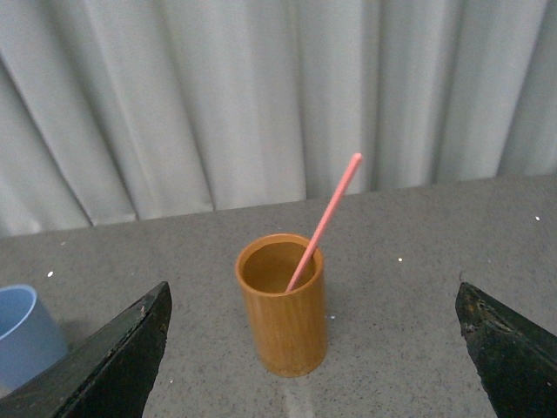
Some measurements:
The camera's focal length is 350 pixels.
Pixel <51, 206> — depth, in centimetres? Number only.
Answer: 59.8
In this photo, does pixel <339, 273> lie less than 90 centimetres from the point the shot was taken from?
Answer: yep
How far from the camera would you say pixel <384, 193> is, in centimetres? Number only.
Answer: 61.9
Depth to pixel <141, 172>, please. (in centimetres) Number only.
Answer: 58.2
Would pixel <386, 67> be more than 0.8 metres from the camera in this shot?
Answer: nope
